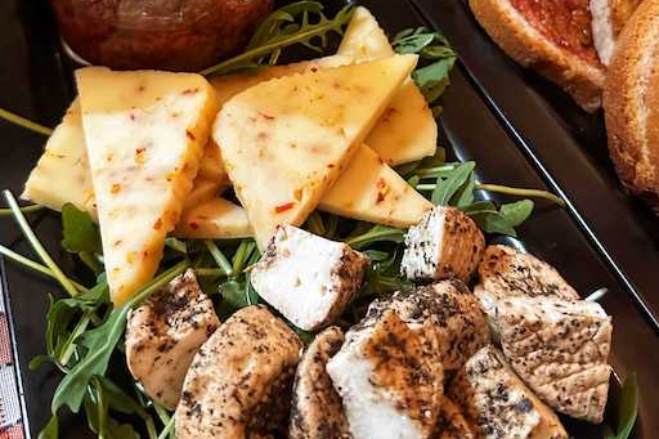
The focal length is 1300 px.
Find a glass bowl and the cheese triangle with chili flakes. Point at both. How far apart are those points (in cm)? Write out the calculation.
Glass bowl: at (160, 5), depth ≈ 37.3 cm
Cheese triangle with chili flakes: at (140, 162), depth ≈ 34.7 cm
Difference across the image ≈ 4.3 cm
Depth difference = 37.3 − 34.7 = 2.6 cm
Straight-line distance = √(difference across the image² + depth difference²) = √(4.3² + 2.6²) = 5.0 cm
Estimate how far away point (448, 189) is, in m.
0.353
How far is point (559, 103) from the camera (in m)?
0.398
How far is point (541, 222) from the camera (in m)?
0.354
